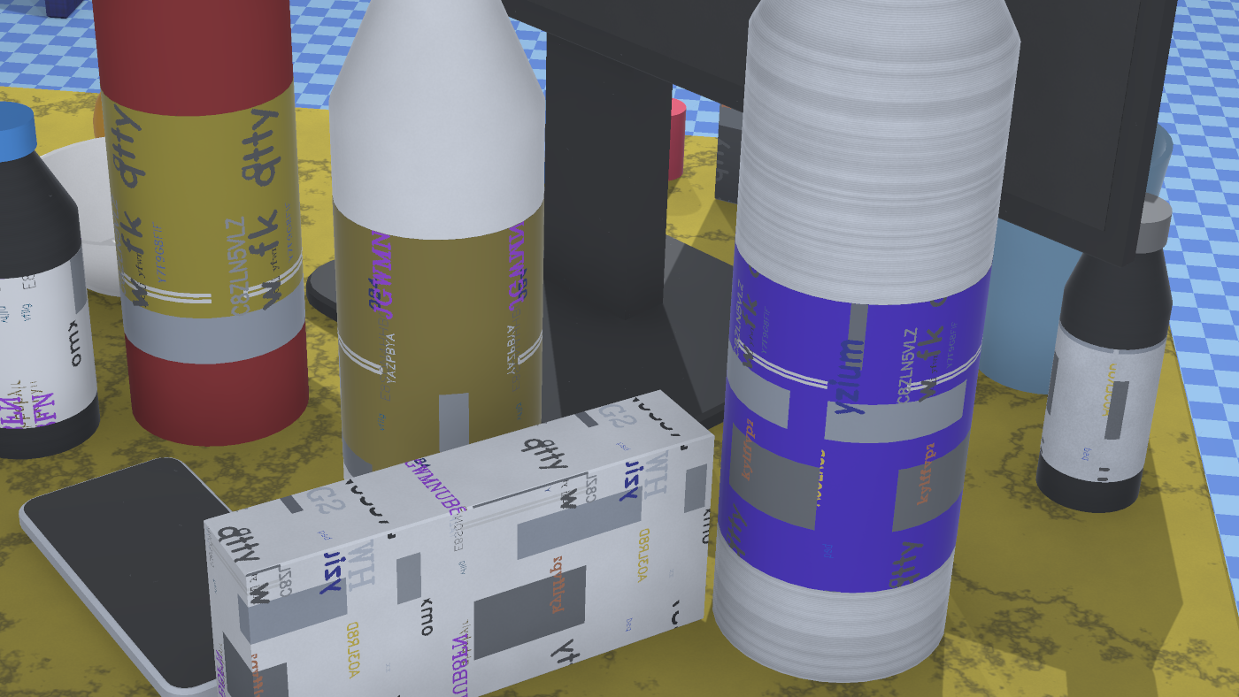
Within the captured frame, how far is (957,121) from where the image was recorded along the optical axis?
66.7 cm

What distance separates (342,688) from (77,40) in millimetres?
2495

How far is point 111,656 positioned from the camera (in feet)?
2.530

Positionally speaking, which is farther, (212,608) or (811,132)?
(212,608)

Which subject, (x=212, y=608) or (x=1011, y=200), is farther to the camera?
(x=1011, y=200)

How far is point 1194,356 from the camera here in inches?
92.35

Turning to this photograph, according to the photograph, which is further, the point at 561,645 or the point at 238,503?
the point at 238,503

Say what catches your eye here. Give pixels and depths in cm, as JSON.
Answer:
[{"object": "phone", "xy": [139, 565], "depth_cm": 80.6}]

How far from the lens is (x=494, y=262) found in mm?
748

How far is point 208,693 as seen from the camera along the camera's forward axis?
0.747 m

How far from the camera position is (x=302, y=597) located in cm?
69.4

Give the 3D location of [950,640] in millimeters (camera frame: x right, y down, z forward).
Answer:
(123, 109, 794)

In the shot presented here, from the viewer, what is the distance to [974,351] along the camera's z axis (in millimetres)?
728

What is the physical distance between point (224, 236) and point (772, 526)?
0.257 meters

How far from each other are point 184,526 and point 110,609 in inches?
2.25

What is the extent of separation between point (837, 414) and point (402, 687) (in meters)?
0.177

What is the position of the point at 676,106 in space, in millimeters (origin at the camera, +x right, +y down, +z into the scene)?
(30, -128, 1129)

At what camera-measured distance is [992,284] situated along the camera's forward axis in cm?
93.8
